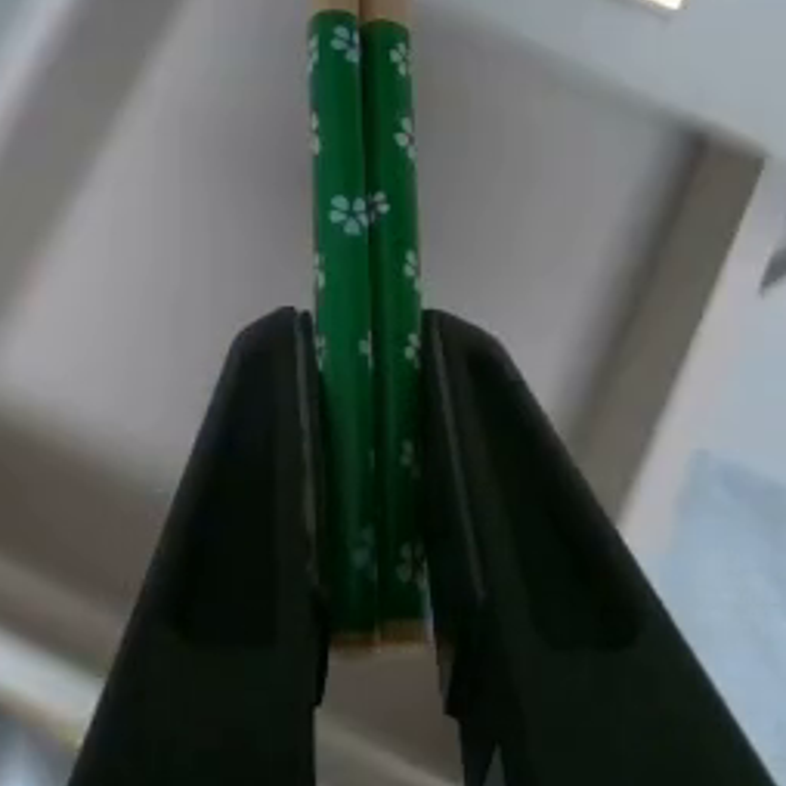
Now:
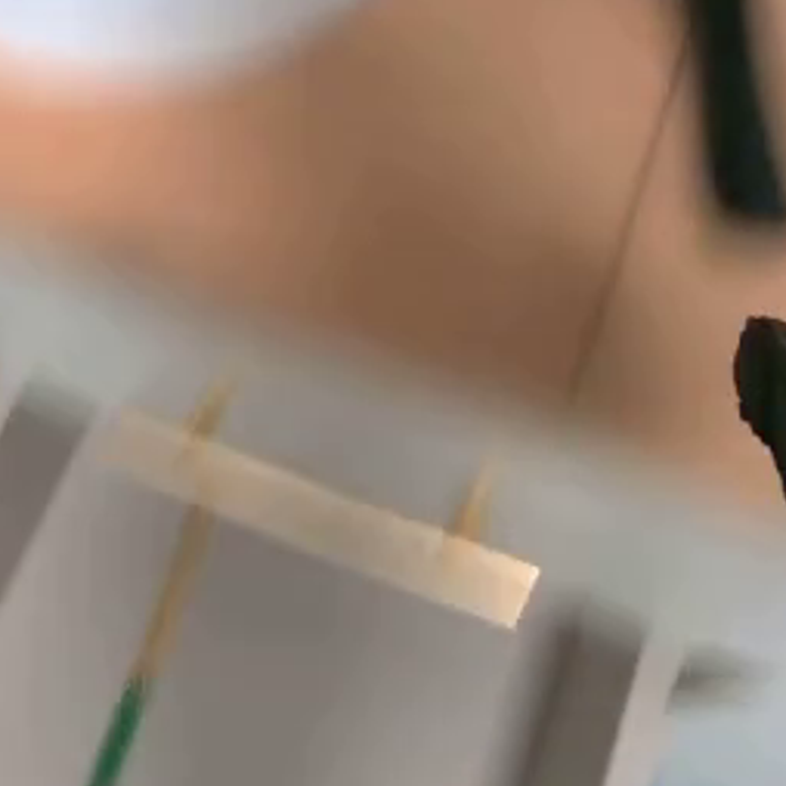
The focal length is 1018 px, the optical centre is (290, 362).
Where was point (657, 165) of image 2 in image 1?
out of view
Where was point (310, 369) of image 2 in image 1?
out of view
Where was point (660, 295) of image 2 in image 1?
out of view
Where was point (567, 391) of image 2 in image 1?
out of view
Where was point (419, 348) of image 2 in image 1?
out of view
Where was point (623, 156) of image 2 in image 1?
out of view
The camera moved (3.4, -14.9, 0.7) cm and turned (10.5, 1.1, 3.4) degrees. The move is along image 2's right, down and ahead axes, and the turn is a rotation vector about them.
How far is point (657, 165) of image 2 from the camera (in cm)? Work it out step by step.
In image 1: out of view, so can't triangulate
Depth ≈ 25.0 cm
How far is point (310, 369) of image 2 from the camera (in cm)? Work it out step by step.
In image 1: out of view, so can't triangulate
Depth ≈ 22.4 cm
